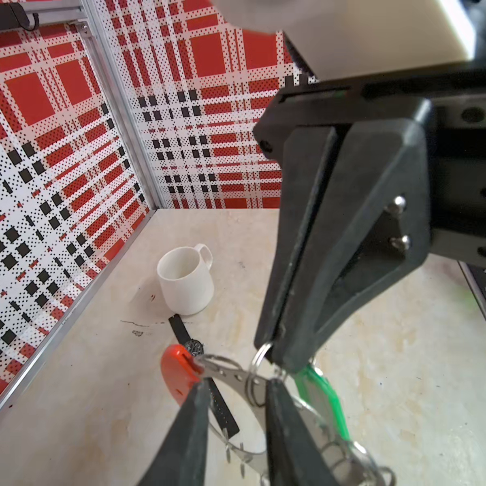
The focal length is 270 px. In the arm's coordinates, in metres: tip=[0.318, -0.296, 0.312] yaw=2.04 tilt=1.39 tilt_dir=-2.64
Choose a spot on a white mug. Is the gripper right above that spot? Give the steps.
White mug: at (177, 260)
Where the gripper would land: below the picture
Error right in the picture ≈ -0.148 m
Error up in the picture ≈ 0.342 m
Picture right, in the arm's axes = (cos(yaw), sin(yaw)) = (cos(2.04), sin(2.04)) = (-0.452, 0.892)
Picture up, in the arm's axes = (-sin(yaw), cos(yaw)) = (-0.892, -0.452)
Move = error right × picture right + error up × picture up = -0.148 × (-0.452, 0.892) + 0.342 × (-0.892, -0.452) = (-0.238, -0.287) m
Goal = tip + move = (0.318, -0.296) + (-0.238, -0.287) = (0.080, -0.583) m
Length of the move = √((-0.238)² + (-0.287)²) = 0.373 m
Lined up (within 0.02 m)? 0.373 ≥ 0.02, so no
